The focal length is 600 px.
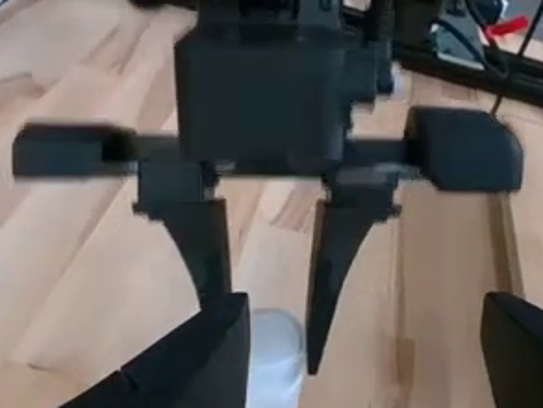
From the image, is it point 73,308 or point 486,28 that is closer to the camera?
point 73,308

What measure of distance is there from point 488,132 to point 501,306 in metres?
0.127

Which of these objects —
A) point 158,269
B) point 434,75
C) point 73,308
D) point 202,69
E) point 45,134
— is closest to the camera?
point 202,69

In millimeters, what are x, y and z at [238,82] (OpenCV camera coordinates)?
(-9, -34, 173)

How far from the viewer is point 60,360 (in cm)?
29.6

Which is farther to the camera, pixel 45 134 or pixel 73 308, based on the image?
pixel 73 308

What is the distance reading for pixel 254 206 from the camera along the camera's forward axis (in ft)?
1.347

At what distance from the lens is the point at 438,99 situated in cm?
58.0

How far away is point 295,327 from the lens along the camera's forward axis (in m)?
0.253

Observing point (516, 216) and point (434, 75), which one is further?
point (434, 75)

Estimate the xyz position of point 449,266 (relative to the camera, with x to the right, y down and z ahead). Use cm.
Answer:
(11.9, 4.1, 39.6)

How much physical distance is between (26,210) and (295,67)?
0.255 metres

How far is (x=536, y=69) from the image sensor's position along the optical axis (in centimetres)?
63.0

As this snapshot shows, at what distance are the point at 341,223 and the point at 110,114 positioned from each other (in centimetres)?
29.2

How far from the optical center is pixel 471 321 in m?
0.359

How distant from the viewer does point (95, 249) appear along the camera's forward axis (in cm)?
35.6

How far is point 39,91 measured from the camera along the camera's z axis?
0.472 metres

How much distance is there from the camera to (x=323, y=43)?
171 mm

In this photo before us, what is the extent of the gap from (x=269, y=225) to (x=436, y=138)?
0.666ft

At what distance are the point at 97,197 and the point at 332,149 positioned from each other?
0.245 meters

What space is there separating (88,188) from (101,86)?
0.128 meters

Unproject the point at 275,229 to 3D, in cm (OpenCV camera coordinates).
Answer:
(0.3, 1.6, 39.7)

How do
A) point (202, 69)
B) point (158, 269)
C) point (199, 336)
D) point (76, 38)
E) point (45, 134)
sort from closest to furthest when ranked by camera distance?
point (199, 336), point (202, 69), point (45, 134), point (158, 269), point (76, 38)
